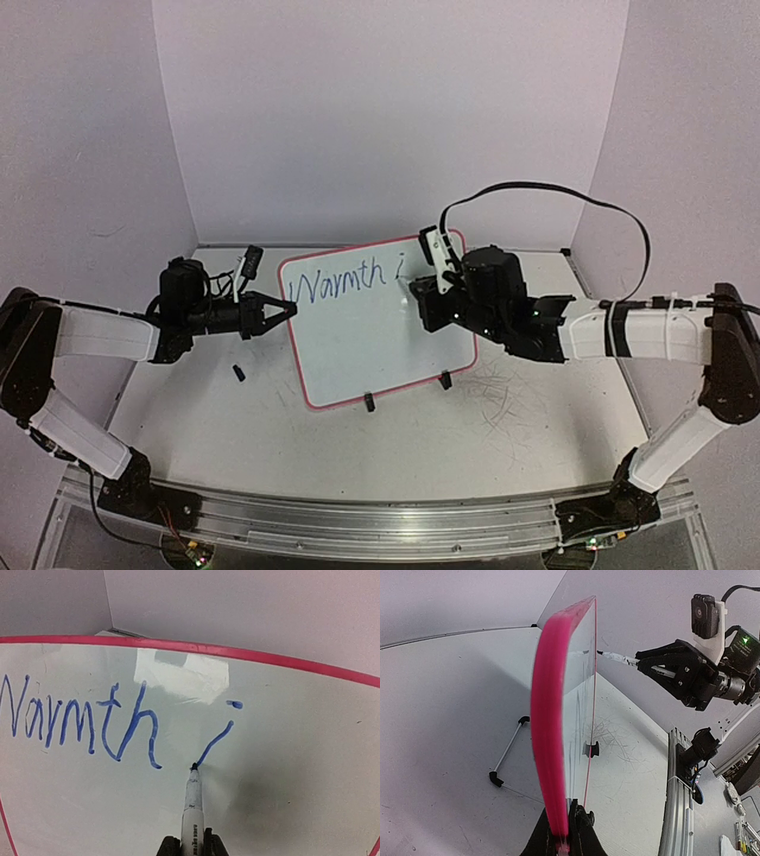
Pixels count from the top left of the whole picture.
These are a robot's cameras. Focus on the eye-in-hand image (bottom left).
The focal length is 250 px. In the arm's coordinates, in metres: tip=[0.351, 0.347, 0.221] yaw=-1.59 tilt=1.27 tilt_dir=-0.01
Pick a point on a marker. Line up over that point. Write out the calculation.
Marker: at (193, 803)
Going straight down, the gripper lands at: (195, 845)
Error right in the image ≈ 0.000 m
Error up in the image ≈ 0.022 m
Image right, in the arm's axes = (cos(yaw), sin(yaw)) = (cos(-1.59), sin(-1.59)) = (-0.019, -1.000)
Image up, in the arm's axes = (-sin(yaw), cos(yaw)) = (1.000, -0.019)
Move = error right × image right + error up × image up = 0.000 × (-0.019, -1.000) + 0.022 × (1.000, -0.019) = (0.022, 0.000) m
New position = tip + move = (0.351, 0.347) + (0.022, 0.000) = (0.373, 0.347) m
Length of the move = √(0.022² + 0.000²) = 0.022 m
Lined up before moving (within 0.02 m)? 0.022 ≥ 0.02, so no
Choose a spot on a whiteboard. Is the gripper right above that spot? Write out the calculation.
Whiteboard: at (312, 777)
Going straight down, the gripper lands at: (195, 845)
Error right in the image ≈ 0.068 m
Error up in the image ≈ 0.039 m
Image right, in the arm's axes = (cos(yaw), sin(yaw)) = (cos(-1.59), sin(-1.59)) = (-0.019, -1.000)
Image up, in the arm's axes = (-sin(yaw), cos(yaw)) = (1.000, -0.019)
Move = error right × image right + error up × image up = 0.068 × (-0.019, -1.000) + 0.039 × (1.000, -0.019) = (0.038, -0.069) m
New position = tip + move = (0.351, 0.347) + (0.038, -0.069) = (0.389, 0.278) m
Length of the move = √(0.038² + (-0.069)²) = 0.079 m
Lined up (within 0.02 m)? 0.079 ≥ 0.02, so no
